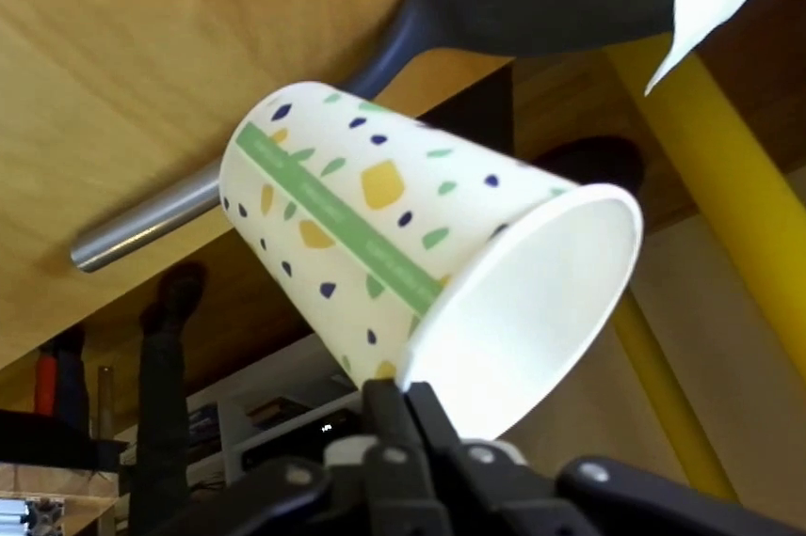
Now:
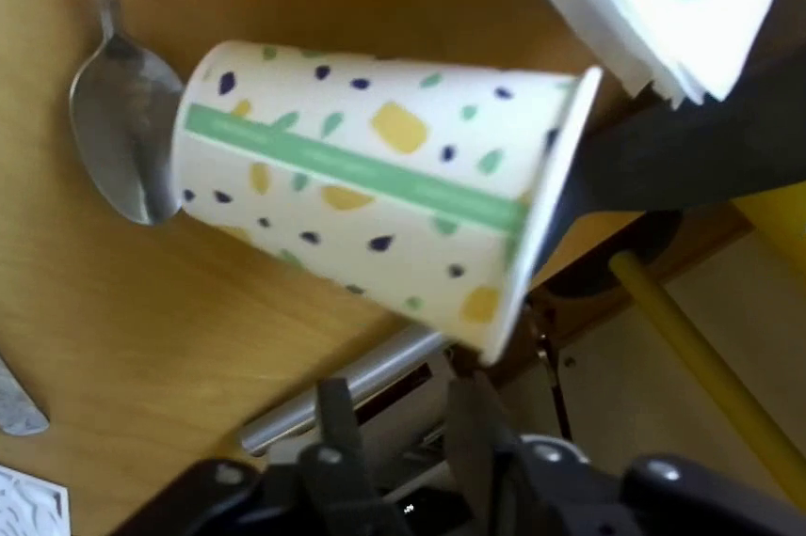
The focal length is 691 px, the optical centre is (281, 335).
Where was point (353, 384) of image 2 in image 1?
[181, 201]
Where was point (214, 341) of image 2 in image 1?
[32, 123]
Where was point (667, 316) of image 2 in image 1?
hidden
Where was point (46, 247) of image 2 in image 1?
out of view
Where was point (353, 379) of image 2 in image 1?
[181, 195]
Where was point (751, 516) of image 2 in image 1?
on the gripper
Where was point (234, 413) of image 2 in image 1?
[66, 221]
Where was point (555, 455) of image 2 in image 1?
on the gripper
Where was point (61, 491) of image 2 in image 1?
out of view
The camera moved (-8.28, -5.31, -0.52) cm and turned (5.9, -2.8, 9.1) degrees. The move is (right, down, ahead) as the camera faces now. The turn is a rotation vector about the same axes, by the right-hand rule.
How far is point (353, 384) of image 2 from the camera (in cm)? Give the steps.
Match in image 1: (181, 201)
Lens distortion: small
Without the rotation = (181, 201) rotated by (-5.9, 2.8, -9.1) degrees = (202, 288)
Parallax in x = 202 - 353 = -151 px
Pixels from centre = 202 - 281 = -79 px
Depth = (focal length * move right - pixels from centre * move ahead) / parallax = (691 * (-8.28) - (-79) * (-0.52)) / (-151) = (-5721.48 - 41.08) / (-151) = -5762.56 / (-151) = 38.2 cm
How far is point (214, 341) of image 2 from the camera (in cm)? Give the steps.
Match in image 1: (32, 123)
Lens distortion: small
Without the rotation = (32, 123) rotated by (-5.9, 2.8, -9.1) degrees = (51, 239)
Parallax in x = 51 - 214 = -163 px
Pixels from centre = 51 - 281 = -230 px
Depth = (focal length * move right - pixels from centre * move ahead) / parallax = (691 * (-8.28) - (-230) * (-0.52)) / (-163) = (-5721.48 - 119.6) / (-163) = -5841.08 / (-163) = 35.8 cm
